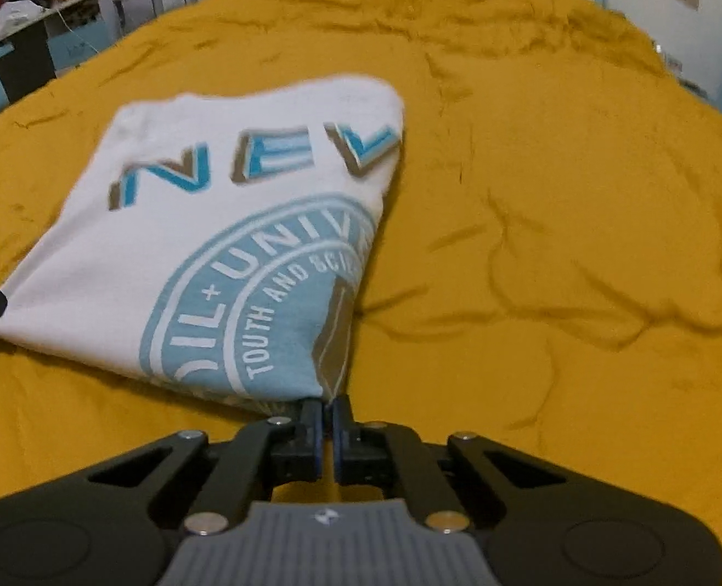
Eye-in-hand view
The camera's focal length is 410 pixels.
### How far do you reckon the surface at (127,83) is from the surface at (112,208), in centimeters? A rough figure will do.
54 cm.

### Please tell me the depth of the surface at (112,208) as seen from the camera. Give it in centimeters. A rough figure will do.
19 cm.

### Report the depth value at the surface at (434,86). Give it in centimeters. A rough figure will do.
46 cm.

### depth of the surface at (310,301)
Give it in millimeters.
149 mm.

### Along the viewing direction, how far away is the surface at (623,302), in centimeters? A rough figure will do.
21 cm.

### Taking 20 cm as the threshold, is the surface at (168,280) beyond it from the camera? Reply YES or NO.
NO.

